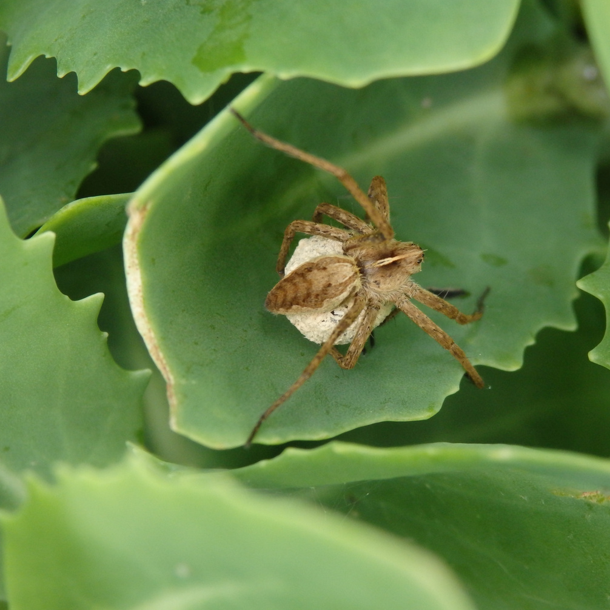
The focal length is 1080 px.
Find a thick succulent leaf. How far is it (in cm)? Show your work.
Location: (439, 204)
Endpoints: (149, 344), (592, 124)
Apparent size = √((592 − 149)² + (344 − 124)²) = 495 px
True size ≈ 3.7 cm
Distance = focal length × true size / apparent size = 1080 × 3.7 / 495 = 8.1 cm
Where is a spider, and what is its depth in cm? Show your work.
Location: (353, 276)
Endpoints: (230, 108), (481, 388)
Apparent size = √((481 − 230)² + (388 − 108)²) = 376 px
True size ≈ 3.2 cm
Distance = focal length × true size / apparent size = 1080 × 3.2 / 376 = 9.2 cm
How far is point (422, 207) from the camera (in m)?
0.087
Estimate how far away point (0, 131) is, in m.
0.087
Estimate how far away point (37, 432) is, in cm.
6.9
